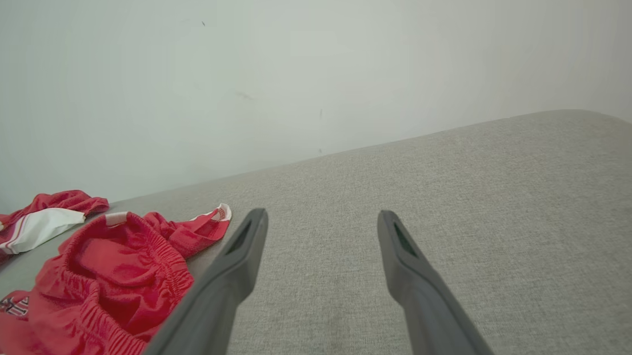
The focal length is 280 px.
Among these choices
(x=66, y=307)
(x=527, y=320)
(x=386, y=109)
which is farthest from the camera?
(x=386, y=109)

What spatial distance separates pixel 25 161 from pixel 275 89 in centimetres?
81.4

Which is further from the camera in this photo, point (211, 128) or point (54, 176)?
point (54, 176)

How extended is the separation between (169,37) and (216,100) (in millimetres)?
154

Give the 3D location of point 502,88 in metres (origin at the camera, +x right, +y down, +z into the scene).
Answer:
(0.390, -0.188, 0.571)

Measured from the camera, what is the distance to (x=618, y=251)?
0.557 feet

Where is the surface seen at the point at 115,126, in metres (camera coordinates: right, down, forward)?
(-0.514, -0.132, 0.731)

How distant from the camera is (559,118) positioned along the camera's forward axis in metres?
0.348

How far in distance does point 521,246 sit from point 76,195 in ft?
2.163

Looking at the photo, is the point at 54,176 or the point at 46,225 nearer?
the point at 46,225

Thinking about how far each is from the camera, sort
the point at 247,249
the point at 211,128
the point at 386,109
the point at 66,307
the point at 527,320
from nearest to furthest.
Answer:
the point at 247,249 → the point at 527,320 → the point at 66,307 → the point at 386,109 → the point at 211,128

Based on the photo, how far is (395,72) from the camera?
0.579m

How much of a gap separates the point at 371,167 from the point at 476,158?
0.384ft

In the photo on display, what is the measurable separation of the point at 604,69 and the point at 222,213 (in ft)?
2.506

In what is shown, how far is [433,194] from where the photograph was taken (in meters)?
0.269

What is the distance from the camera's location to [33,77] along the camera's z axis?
684 millimetres

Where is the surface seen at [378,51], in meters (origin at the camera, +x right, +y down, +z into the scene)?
(0.126, -0.254, 0.562)

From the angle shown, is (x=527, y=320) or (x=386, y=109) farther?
(x=386, y=109)

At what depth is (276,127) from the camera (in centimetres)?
68.0

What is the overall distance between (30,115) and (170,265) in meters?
0.855

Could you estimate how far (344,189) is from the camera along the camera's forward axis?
319 millimetres

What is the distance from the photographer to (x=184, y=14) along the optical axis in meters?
0.572

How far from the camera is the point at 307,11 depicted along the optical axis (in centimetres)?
54.0
